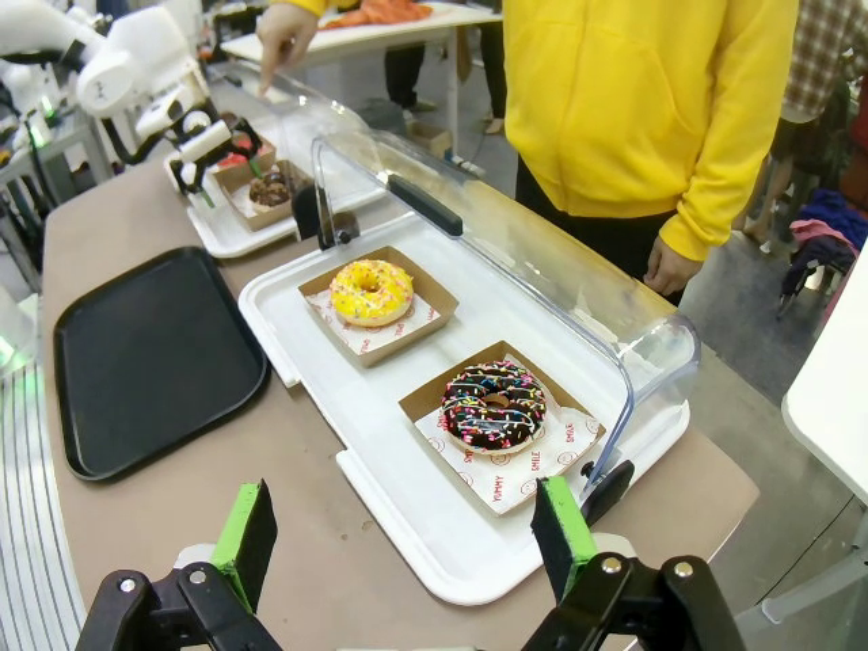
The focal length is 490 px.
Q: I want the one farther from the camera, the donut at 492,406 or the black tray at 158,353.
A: The black tray is more distant.
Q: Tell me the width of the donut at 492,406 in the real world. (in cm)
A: I'd say 9.5 centimeters.
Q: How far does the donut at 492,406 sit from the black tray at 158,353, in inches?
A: ~16.3 inches
